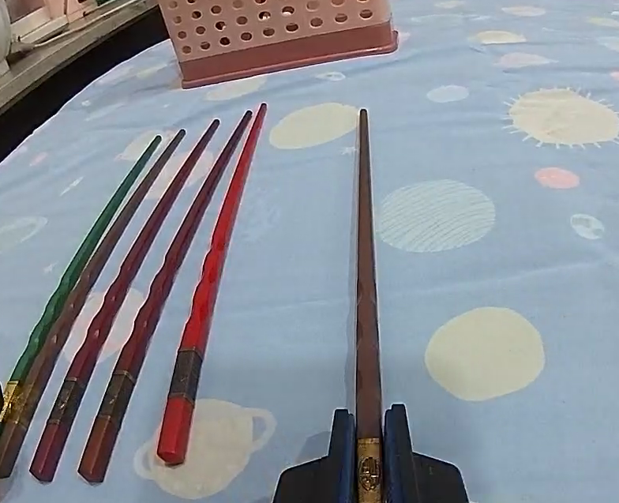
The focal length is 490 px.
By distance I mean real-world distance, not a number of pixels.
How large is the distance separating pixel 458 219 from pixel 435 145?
0.198 ft

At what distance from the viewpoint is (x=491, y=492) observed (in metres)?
0.102

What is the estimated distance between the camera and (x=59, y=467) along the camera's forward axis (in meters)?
0.139

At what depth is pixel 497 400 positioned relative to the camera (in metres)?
0.121

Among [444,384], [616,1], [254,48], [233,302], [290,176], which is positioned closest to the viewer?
[444,384]

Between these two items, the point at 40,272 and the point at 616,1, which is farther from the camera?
the point at 616,1

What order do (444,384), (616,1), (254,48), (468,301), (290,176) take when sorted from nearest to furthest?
(444,384) < (468,301) < (290,176) < (254,48) < (616,1)

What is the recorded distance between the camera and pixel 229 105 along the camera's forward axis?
333 millimetres

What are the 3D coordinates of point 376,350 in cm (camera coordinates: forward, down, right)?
(14.0, 2.9, 1.9)

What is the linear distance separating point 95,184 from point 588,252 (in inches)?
11.14

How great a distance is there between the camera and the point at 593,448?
0.102 meters

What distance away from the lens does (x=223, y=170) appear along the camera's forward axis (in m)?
0.256

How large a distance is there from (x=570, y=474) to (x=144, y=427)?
126 millimetres

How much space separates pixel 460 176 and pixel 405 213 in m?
0.034

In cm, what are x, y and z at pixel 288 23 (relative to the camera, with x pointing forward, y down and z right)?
(35.1, -17.7, -2.0)

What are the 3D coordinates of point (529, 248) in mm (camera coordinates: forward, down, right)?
(161, -2, 77)

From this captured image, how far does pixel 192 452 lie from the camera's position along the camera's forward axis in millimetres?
133

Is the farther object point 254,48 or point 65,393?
point 254,48

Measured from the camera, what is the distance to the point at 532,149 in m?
0.209

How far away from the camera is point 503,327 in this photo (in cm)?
13.9

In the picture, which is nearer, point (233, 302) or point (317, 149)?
point (233, 302)

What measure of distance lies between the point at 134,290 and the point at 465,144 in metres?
0.165

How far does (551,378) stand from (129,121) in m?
0.361
